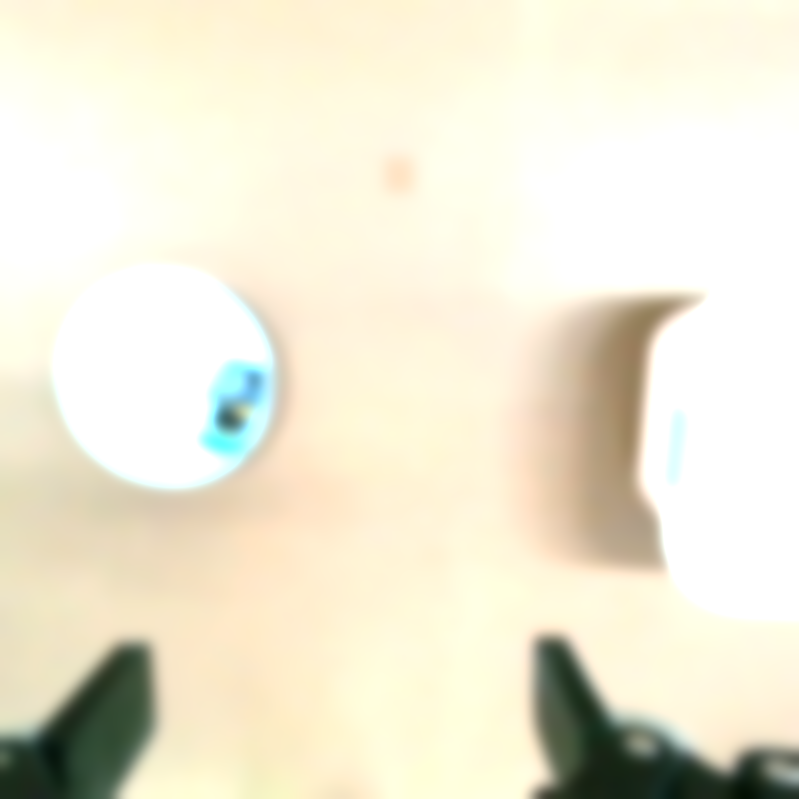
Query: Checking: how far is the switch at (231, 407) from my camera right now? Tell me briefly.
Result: 55.3 centimetres from the camera.
